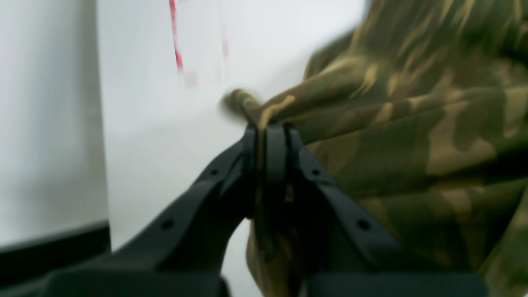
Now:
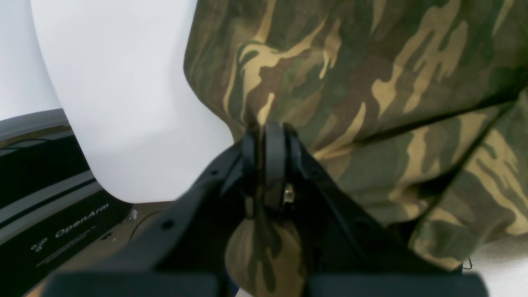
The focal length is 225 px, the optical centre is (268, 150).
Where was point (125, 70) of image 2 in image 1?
hidden
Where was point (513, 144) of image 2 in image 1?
out of view
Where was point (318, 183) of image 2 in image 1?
on the gripper
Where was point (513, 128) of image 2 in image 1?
out of view
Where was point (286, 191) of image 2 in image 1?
moved
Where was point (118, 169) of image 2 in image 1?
out of view
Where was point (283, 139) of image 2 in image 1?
on the gripper
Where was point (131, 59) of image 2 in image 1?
hidden
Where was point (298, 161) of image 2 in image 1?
on the gripper
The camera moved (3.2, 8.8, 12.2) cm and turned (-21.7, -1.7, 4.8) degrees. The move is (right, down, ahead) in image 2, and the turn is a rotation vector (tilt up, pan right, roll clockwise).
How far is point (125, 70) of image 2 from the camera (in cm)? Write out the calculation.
Same point in image 1: hidden, so can't triangulate
Depth by eye ≈ 22.3 cm
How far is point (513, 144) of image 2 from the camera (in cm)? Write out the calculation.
Same point in image 1: out of view, so can't triangulate
Depth by eye ≈ 13.9 cm
